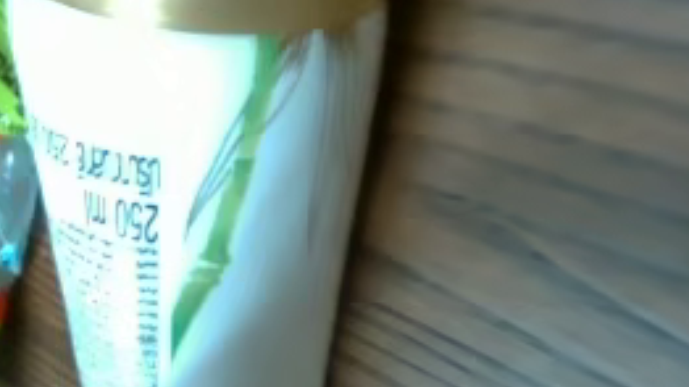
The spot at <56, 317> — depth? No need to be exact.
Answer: around 20 centimeters
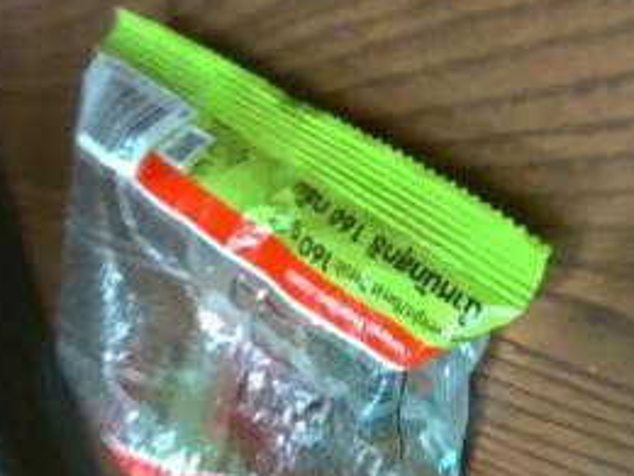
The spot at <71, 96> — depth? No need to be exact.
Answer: around 31 centimeters
